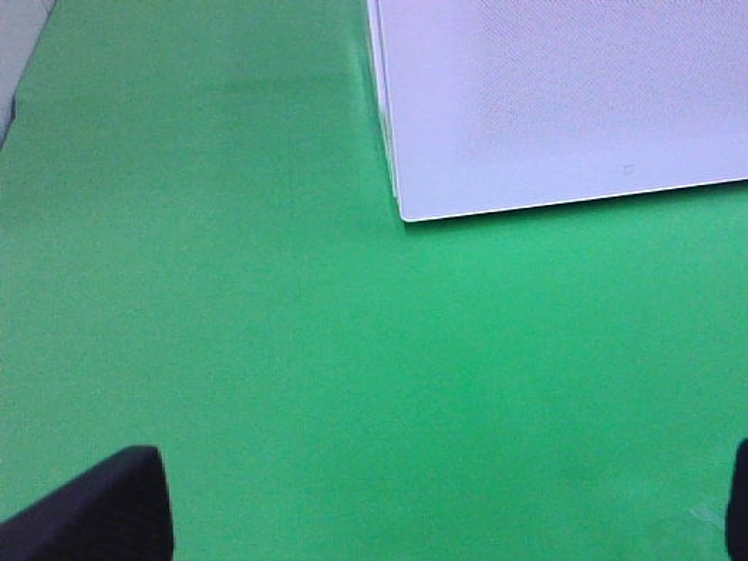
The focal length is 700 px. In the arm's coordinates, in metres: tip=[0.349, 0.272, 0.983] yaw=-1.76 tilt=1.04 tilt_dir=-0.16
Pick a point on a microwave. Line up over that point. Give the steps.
Microwave: at (519, 103)
Going straight down, the gripper lands: below the image
Gap right in the image ≈ 0.041 m
Gap up in the image ≈ 0.356 m
Image right, in the arm's axes = (cos(yaw), sin(yaw)) = (cos(-1.76), sin(-1.76)) = (-0.188, -0.982)
Image up, in the arm's axes = (-sin(yaw), cos(yaw)) = (0.982, -0.188)
Move = gap right × image right + gap up × image up = 0.041 × (-0.188, -0.982) + 0.356 × (0.982, -0.188) = (0.342, -0.107) m
New position = tip + move = (0.349, 0.272) + (0.342, -0.107) = (0.691, 0.165) m
Length of the move = √(0.342² + (-0.107)²) = 0.358 m
Lined up before moving (within 0.02 m)? 0.358 ≥ 0.02, so no
